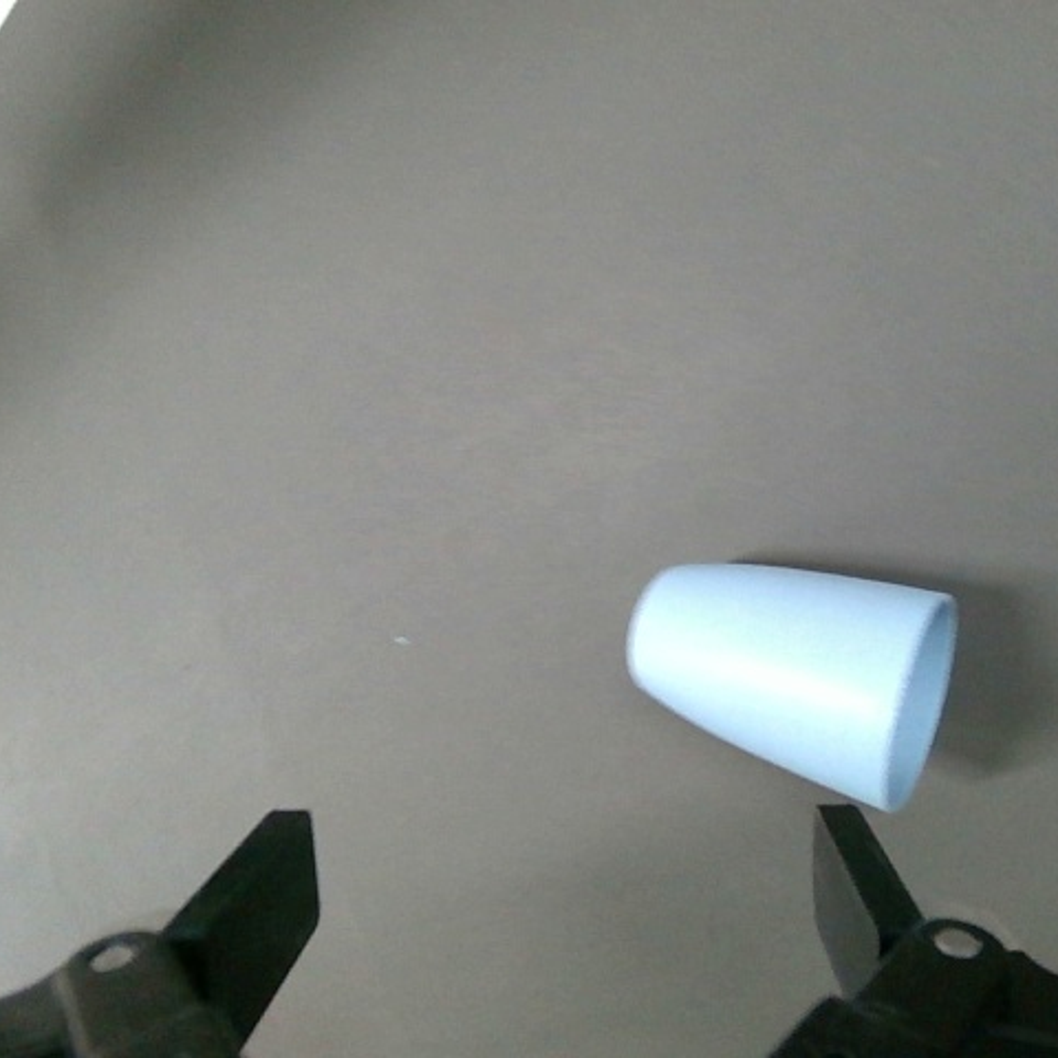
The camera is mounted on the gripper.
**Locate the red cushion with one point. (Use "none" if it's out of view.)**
none

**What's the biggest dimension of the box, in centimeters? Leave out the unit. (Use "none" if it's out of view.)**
none

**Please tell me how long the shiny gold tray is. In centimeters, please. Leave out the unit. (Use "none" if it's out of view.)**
none

